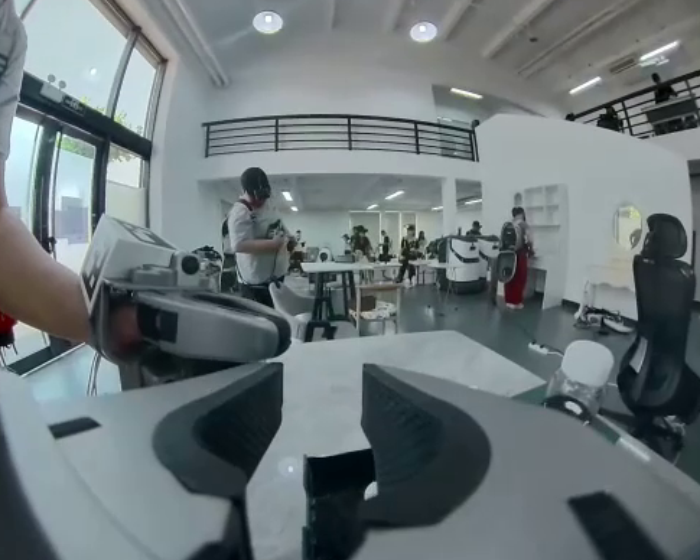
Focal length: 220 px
<question>distance from camera to the surface at (282, 158)? (Unit: m)</question>
<answer>Roughly 3.55 metres.</answer>
<question>how far away is the surface at (169, 321) from the camera in this shot
(Unit: m)</question>
<answer>Roughly 0.10 metres.</answer>
<question>Is it the surface at (186, 123) or the surface at (455, 119) that's farther from the camera?</question>
<answer>The surface at (455, 119).</answer>
<question>Does the surface at (133, 309) or the surface at (139, 162) sit farther from the camera?</question>
<answer>The surface at (139, 162).</answer>
